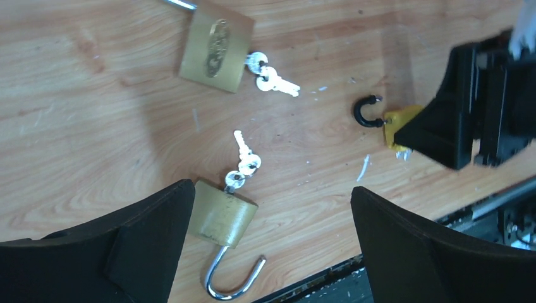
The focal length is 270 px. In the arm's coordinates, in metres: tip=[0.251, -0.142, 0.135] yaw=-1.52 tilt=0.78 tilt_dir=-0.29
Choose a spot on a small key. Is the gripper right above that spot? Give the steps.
Small key: at (270, 82)
Spot straight below the gripper: (232, 154)
Gap right in the image ≈ 0.037 m
Gap up in the image ≈ 0.070 m
Image right, in the arm's axes = (cos(yaw), sin(yaw)) = (cos(-1.52), sin(-1.52)) = (0.051, -0.999)
Image up, in the arm's axes = (-sin(yaw), cos(yaw)) = (0.999, 0.051)
Move = gap right * image right + gap up * image up = 0.037 * (0.051, -0.999) + 0.070 * (0.999, 0.051) = (0.072, -0.033) m
Goal = tip + move = (0.251, -0.142) + (0.072, -0.033) = (0.323, -0.175) m
Length of the move = sqrt(0.072^2 + (-0.033)^2) = 0.079 m
Lined up (within 0.02 m)? 0.079 >= 0.02, so no
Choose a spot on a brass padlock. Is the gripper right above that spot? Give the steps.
Brass padlock: at (220, 34)
Spot straight below the gripper: (232, 154)
Gap right in the image ≈ -0.014 m
Gap up in the image ≈ 0.106 m
Image right, in the arm's axes = (cos(yaw), sin(yaw)) = (cos(-1.52), sin(-1.52)) = (0.051, -0.999)
Image up, in the arm's axes = (-sin(yaw), cos(yaw)) = (0.999, 0.051)
Move = gap right * image right + gap up * image up = -0.014 * (0.051, -0.999) + 0.106 * (0.999, 0.051) = (0.105, 0.019) m
Goal = tip + move = (0.251, -0.142) + (0.105, 0.019) = (0.356, -0.123) m
Length of the move = sqrt(0.105^2 + 0.019^2) = 0.107 m
Lined up (within 0.02 m)? 0.107 >= 0.02, so no
